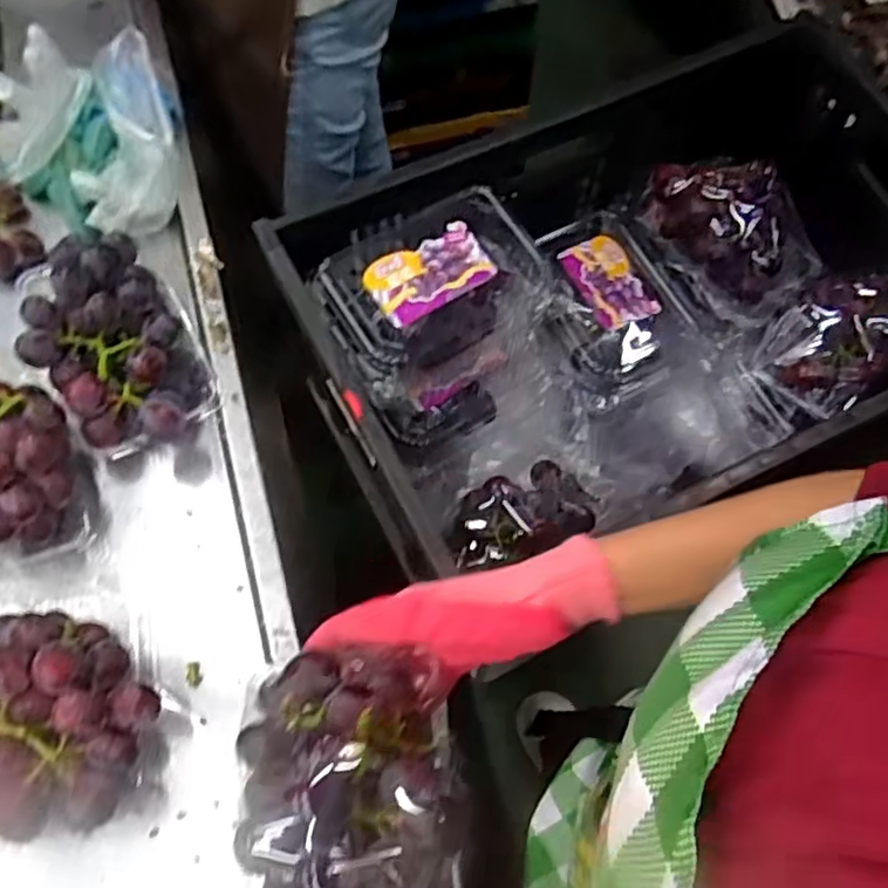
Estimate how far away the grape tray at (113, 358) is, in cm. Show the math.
Edges: (46, 257), (178, 438)
Actual size ~ 17.1 cm
Size in pixels = sqrt((178 - 46)**2 + (438 - 257)**2) = 224 px
Focal length ~ 750 px
Distance = focal length * actual size / size in pixels = 750 * 17.1 / 224 = 57.3 cm
